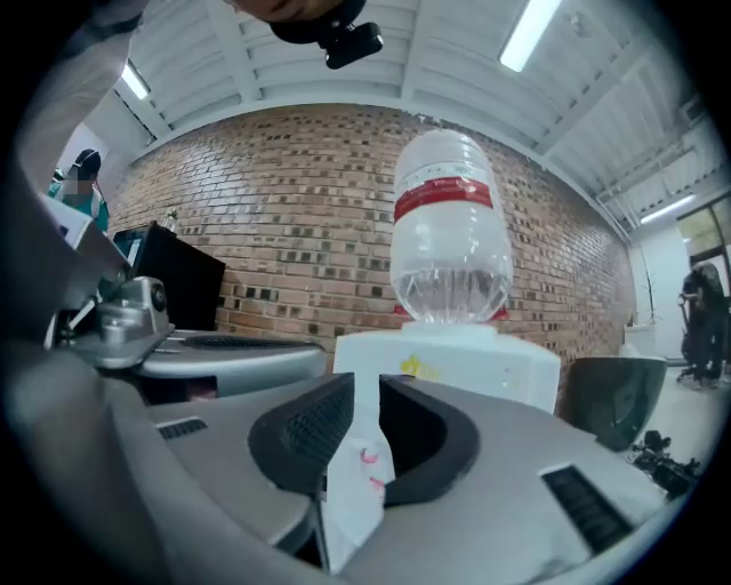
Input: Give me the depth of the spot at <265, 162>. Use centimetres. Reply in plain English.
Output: It's roughly 79.8 cm from the lens.
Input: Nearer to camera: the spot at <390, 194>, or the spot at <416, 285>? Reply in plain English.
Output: That's the spot at <416, 285>.
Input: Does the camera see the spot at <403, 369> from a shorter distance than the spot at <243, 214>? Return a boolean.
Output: true
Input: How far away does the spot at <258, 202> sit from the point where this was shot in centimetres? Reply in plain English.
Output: Depth: 74.7 cm.
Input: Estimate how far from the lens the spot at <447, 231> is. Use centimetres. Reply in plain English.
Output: 24.3 cm.
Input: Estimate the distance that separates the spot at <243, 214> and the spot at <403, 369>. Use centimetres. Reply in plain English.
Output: My estimate is 98.0 cm.
